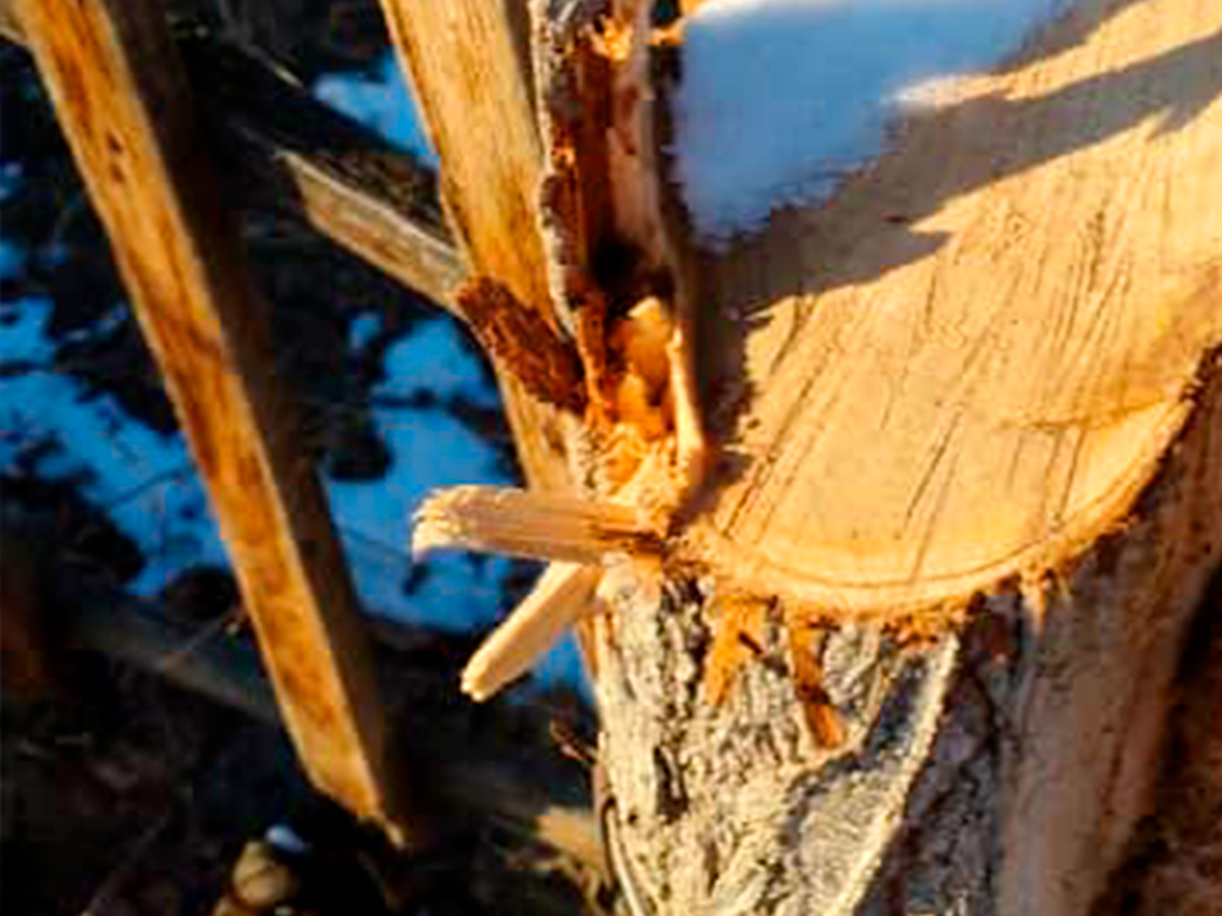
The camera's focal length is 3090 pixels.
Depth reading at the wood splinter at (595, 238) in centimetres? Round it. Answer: 98 cm
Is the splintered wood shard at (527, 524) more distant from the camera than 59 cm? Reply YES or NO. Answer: YES
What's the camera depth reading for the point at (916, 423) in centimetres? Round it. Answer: 94 cm
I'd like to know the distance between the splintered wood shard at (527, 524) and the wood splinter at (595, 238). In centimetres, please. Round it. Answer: 10 cm
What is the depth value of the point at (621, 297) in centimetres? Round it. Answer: 98 cm
